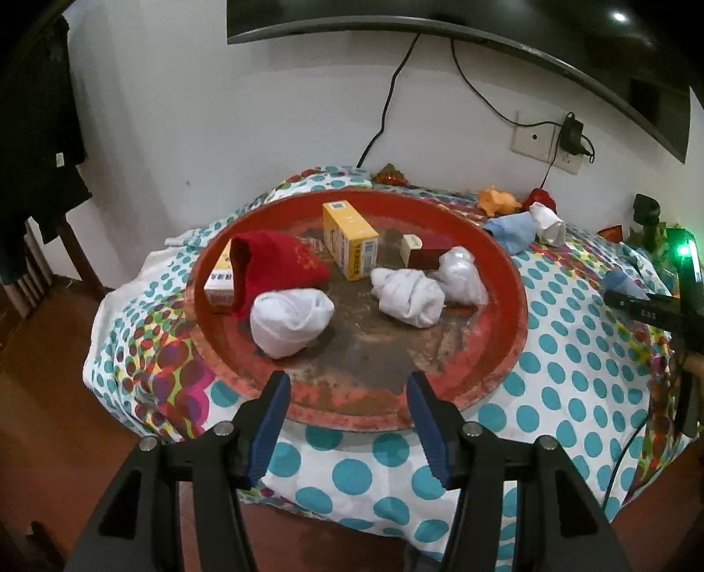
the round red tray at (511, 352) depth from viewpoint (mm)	167
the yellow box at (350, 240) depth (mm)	240
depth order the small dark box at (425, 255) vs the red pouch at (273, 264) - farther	small dark box
